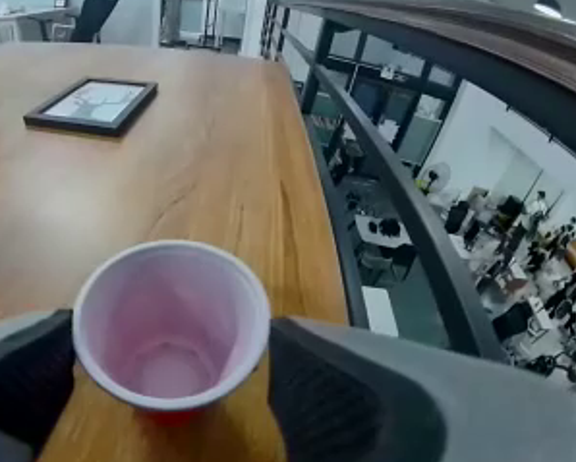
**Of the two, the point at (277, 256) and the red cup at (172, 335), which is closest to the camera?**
the red cup at (172, 335)

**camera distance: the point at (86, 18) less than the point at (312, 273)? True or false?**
false

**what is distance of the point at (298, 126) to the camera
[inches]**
19.5 in

